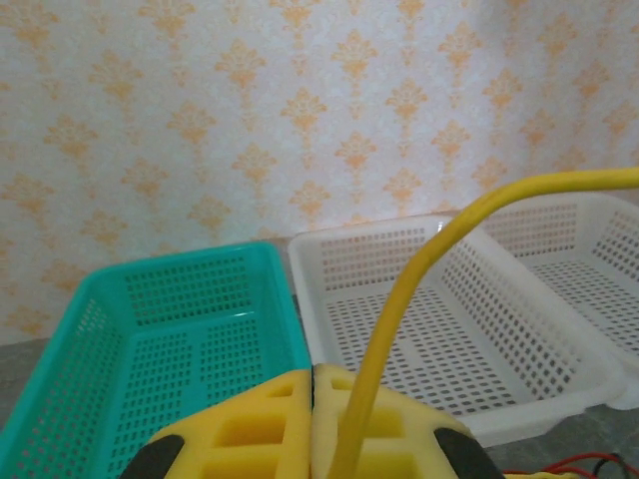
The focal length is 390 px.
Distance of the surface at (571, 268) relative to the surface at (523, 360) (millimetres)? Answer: ~276 mm
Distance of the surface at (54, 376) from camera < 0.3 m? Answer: no
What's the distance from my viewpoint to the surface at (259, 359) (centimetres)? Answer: Its depth is about 50.8 cm.
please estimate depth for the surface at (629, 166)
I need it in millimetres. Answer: 657 mm or so.
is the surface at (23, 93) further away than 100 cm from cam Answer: no
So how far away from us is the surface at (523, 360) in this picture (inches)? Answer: Maybe 17.4 in.
